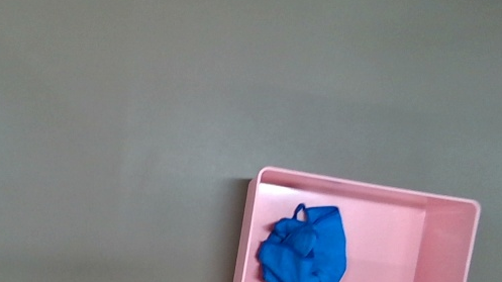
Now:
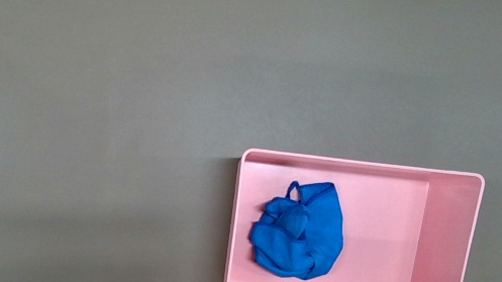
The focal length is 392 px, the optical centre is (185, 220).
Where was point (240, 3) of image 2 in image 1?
[255, 37]
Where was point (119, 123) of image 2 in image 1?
[136, 141]
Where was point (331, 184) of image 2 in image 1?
[336, 208]
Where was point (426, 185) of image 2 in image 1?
[423, 212]
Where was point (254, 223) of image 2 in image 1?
[261, 243]
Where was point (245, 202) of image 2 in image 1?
[255, 221]
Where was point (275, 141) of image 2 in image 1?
[284, 164]
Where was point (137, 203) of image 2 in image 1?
[150, 219]
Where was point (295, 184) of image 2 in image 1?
[302, 206]
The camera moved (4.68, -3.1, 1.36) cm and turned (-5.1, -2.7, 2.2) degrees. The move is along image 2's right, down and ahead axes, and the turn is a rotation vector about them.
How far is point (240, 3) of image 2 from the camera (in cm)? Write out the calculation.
In image 1: (255, 37)
Lens distortion: small
With the camera's turn undone = (255, 37) rotated by (5.1, 2.7, -2.2) degrees = (270, -13)
Parallax in x = 270 - 240 = 30 px
Pixels from centre = 270 - 185 = 85 px
Depth = (focal length * move right - pixels from centre * move ahead) / parallax = (392 * 4.68 - 85 * 1.36) / 30 = (1834.56 - 115.6) / 30 = 1718.96 / 30 = 57.3 cm
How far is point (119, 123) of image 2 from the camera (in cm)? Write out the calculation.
In image 1: (136, 141)
Lens distortion: small
With the camera's turn undone = (136, 141) rotated by (5.1, 2.7, -2.2) degrees = (150, 106)
Parallax in x = 150 - 119 = 31 px
Pixels from centre = 150 - 185 = -35 px
Depth = (focal length * move right - pixels from centre * move ahead) / parallax = (392 * 4.68 - (-35) * 1.36) / 31 = (1834.56 - (-47.6)) / 31 = 1882.16 / 31 = 60.7 cm
